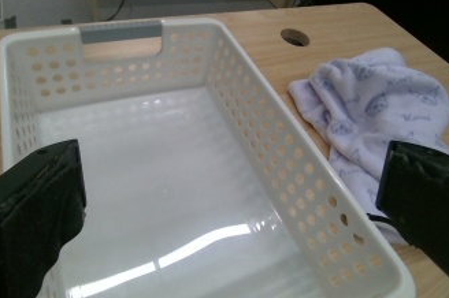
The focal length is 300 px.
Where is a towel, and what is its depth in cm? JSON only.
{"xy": [382, 100], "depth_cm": 31.5}
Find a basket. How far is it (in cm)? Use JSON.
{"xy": [13, 84], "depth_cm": 23.5}
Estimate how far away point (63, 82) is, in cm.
29.4
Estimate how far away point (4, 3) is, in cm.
151.9
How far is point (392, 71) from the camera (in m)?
0.330
